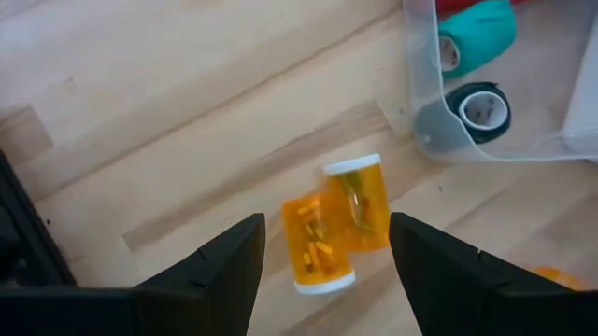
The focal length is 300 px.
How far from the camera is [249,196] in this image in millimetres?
249

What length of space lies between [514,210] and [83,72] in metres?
0.386

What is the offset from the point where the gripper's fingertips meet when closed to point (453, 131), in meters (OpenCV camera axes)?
(0.097, -0.047, 0.103)

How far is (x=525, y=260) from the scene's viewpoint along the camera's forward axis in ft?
0.876

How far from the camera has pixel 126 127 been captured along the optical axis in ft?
0.798

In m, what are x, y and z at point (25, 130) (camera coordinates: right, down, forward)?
(-0.216, -0.032, 0.235)

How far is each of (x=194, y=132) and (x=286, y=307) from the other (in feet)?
0.531

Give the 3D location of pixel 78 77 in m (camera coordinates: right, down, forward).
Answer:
(-0.180, -0.076, 0.241)

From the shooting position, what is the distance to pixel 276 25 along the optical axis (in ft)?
0.854

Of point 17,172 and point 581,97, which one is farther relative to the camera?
point 581,97

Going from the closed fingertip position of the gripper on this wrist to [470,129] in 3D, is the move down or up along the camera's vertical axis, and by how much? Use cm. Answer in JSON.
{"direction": "up", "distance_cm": 4.9}

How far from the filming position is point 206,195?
0.246 metres

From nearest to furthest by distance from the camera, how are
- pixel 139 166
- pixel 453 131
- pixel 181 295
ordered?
1. pixel 181 295
2. pixel 453 131
3. pixel 139 166

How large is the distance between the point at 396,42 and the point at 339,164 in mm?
135

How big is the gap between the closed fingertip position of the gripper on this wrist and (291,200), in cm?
14.3

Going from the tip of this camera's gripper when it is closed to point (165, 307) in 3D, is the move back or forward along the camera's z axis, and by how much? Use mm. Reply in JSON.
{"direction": "back", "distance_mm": 67}

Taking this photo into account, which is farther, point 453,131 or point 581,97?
point 581,97

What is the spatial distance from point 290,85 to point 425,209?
15.9cm

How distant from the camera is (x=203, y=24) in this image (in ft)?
0.832

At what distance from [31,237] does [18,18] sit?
174 millimetres

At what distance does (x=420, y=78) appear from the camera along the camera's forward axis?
9.80 inches

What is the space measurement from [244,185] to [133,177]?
0.291 feet

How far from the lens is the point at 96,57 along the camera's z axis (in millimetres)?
243

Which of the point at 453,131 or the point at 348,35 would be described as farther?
the point at 348,35

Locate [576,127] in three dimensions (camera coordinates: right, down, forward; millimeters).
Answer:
(238, -38, 259)

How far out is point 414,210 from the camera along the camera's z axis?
10.28 inches

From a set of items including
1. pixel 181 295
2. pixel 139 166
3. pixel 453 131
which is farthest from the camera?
pixel 139 166
